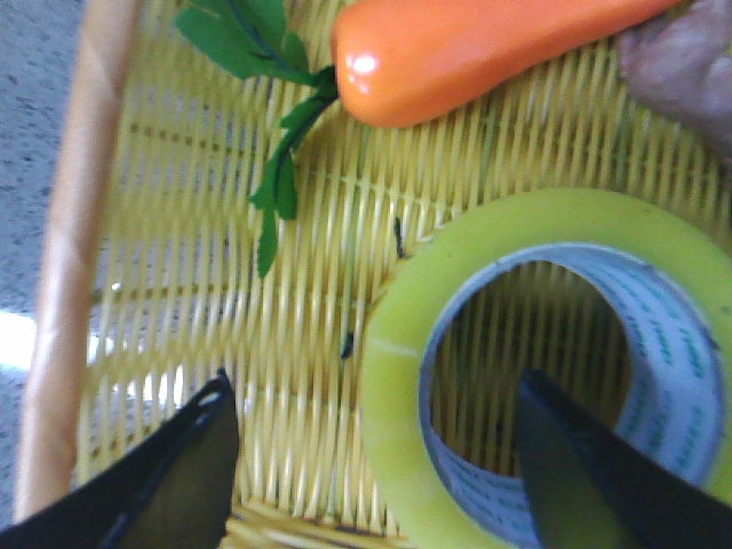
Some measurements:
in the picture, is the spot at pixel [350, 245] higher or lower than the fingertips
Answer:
Higher.
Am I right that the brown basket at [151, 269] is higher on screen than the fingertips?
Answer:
Yes.
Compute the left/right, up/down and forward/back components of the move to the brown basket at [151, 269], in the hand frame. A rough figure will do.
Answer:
Left 6 cm, then up 1 cm, then forward 6 cm.
